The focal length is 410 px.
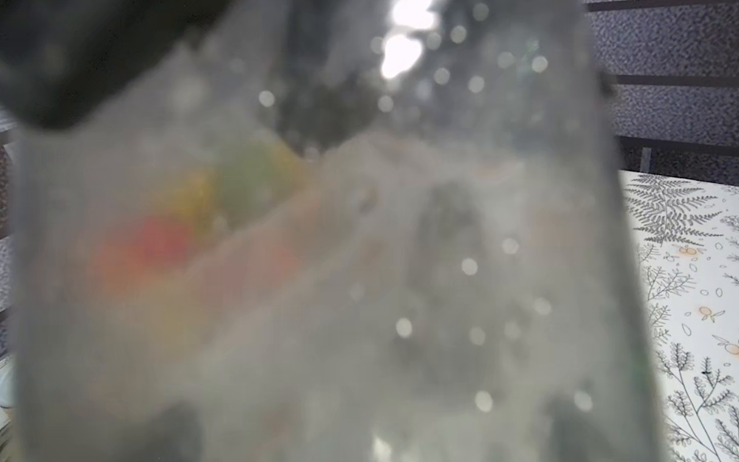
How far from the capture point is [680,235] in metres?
0.428

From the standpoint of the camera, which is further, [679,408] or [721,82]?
[721,82]

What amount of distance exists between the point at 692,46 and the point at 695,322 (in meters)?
0.341

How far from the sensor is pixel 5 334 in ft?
1.654

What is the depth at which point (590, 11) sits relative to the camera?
1.751 ft

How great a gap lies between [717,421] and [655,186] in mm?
295

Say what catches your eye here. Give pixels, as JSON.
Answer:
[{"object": "bottle", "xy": [332, 293]}]

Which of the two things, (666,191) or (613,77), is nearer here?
(666,191)

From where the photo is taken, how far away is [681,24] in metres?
0.483

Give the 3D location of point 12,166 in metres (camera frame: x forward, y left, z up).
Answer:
(0.467, 0.414, 0.072)

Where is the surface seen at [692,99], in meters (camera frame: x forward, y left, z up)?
(0.517, -0.415, 0.160)

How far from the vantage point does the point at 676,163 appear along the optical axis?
0.566 m

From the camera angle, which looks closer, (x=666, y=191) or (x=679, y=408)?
(x=679, y=408)

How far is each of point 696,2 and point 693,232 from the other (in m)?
0.263

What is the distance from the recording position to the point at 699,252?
406mm

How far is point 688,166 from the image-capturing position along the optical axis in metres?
0.560

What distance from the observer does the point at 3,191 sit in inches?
18.43

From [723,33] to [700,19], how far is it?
0.093 feet
